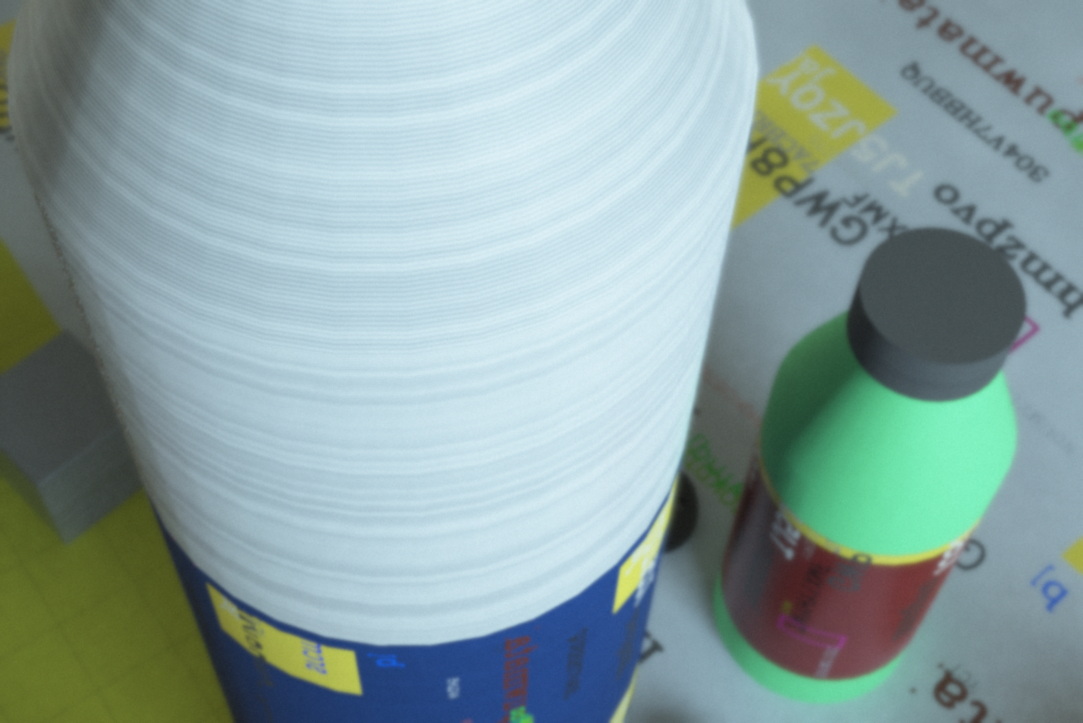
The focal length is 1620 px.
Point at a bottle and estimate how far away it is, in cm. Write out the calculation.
Location: (872, 467)
Endpoints: (767, 405), (978, 521)
Size in pixels = sqrt((978 - 767)^2 + (521 - 405)^2) = 241 px
Physical size ≈ 4.8 cm
Depth = focal length * physical size / size in pixels = 1620 * 4.8 / 241 = 32.3 cm
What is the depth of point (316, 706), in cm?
26.2
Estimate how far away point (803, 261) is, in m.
0.466
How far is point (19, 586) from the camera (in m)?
0.404
